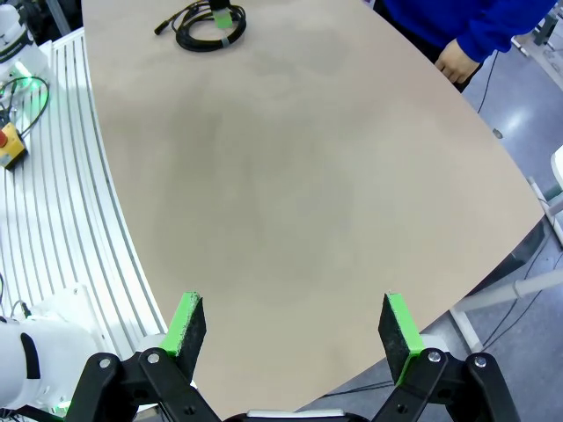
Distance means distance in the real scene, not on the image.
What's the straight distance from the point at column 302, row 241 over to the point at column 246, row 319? 11.3 centimetres
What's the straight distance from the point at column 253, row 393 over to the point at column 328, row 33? 59.3 centimetres
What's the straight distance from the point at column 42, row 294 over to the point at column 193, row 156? 39.8 centimetres
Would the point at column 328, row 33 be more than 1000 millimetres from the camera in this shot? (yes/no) No
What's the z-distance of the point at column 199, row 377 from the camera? 31.9 centimetres
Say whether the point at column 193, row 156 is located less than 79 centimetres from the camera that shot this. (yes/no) Yes
